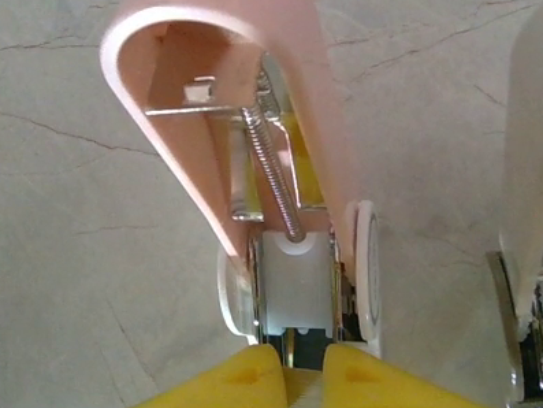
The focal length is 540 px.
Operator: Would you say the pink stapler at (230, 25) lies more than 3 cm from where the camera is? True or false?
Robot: true
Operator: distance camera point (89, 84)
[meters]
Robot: approx. 0.132 m
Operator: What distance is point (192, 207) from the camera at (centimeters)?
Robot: approx. 12.6 cm
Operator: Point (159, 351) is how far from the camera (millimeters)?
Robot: approx. 130 mm
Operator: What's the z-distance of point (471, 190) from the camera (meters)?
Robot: approx. 0.109 m
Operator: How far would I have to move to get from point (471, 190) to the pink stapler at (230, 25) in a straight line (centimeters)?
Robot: approx. 7.5 cm
